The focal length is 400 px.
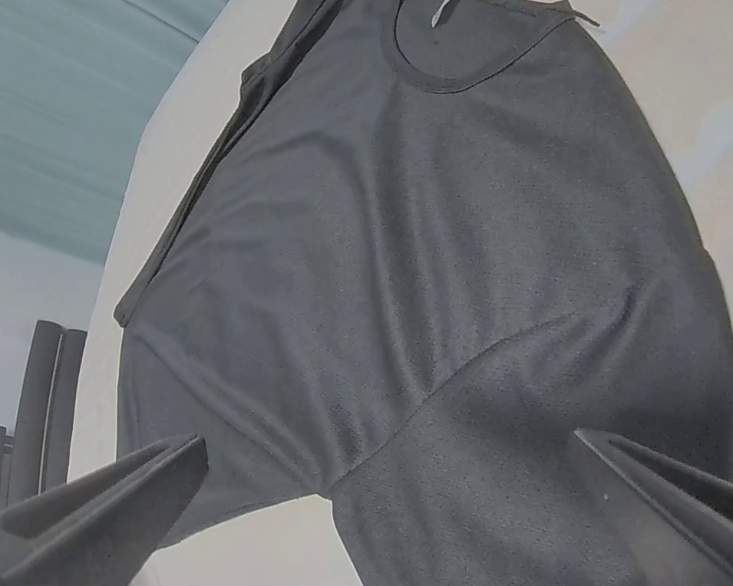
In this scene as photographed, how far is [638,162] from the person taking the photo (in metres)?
0.124

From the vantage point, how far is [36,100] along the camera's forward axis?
1374 mm

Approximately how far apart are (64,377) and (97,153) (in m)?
1.207

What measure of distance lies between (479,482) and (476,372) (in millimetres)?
41

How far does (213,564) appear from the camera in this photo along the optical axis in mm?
255

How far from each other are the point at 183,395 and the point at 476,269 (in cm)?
29.7

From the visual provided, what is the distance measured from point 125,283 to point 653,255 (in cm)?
78.1

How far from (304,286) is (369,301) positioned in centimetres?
6.0

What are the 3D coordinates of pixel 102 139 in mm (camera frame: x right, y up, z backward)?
(-1314, 719, -1654)

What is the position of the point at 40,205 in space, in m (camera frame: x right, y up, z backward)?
(-1.875, 0.448, -1.854)

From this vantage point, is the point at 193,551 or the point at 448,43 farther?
the point at 193,551

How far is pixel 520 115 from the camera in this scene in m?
0.166

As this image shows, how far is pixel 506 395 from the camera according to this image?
0.138 meters

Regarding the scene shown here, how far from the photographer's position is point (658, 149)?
120mm

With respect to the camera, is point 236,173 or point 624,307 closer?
point 624,307

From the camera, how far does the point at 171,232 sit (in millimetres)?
506

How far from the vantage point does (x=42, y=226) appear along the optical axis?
198.3cm

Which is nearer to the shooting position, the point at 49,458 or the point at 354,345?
the point at 354,345

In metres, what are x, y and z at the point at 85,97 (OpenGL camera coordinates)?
(-1.294, 0.853, -1.445)

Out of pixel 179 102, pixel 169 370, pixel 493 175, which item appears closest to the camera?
pixel 493 175

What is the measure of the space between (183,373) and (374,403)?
242mm

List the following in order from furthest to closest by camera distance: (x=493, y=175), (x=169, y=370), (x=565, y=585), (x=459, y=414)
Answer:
1. (x=169, y=370)
2. (x=493, y=175)
3. (x=459, y=414)
4. (x=565, y=585)

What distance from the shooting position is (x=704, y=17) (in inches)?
4.29
